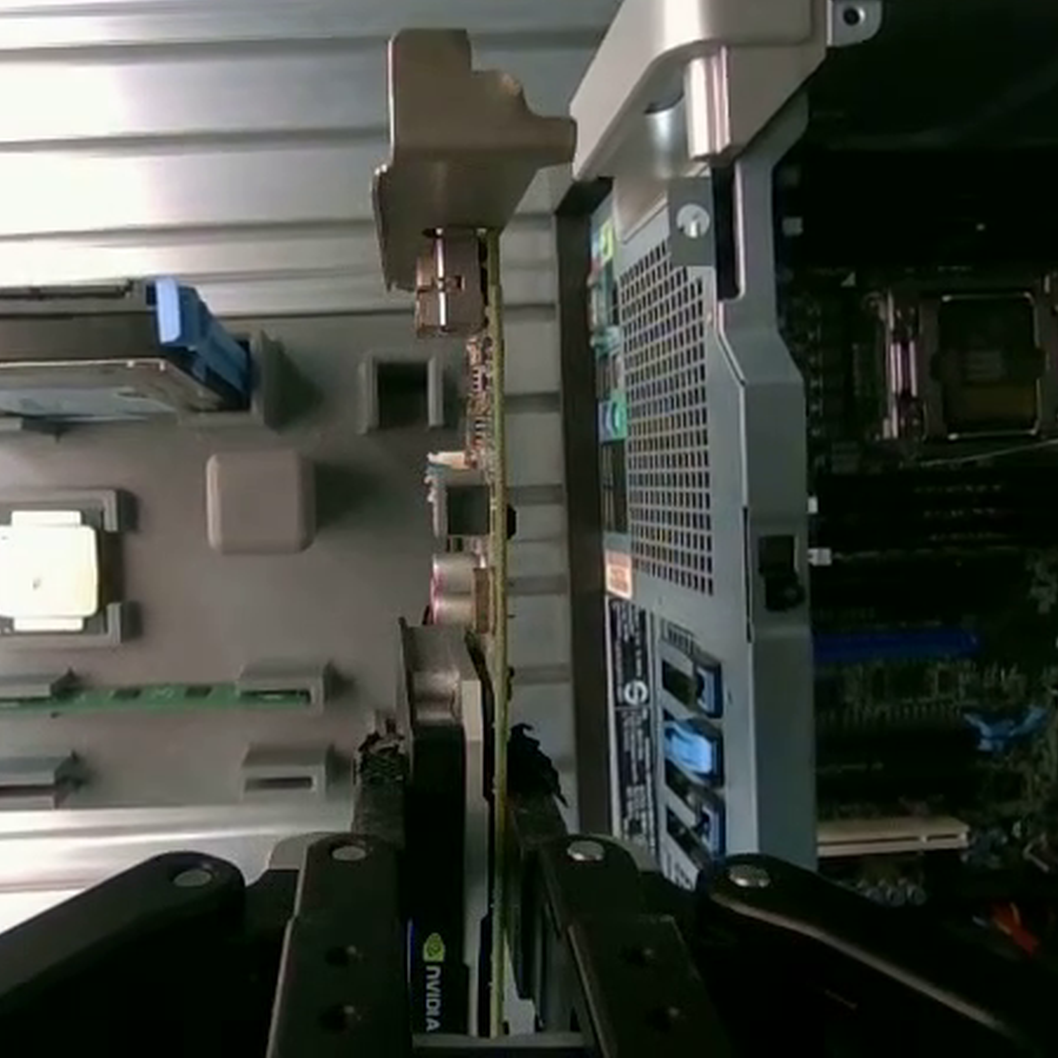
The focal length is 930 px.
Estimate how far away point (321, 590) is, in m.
0.40
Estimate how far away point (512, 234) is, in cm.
40.7
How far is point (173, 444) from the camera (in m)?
0.40
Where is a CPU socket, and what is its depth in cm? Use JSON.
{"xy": [983, 352], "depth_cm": 39.1}
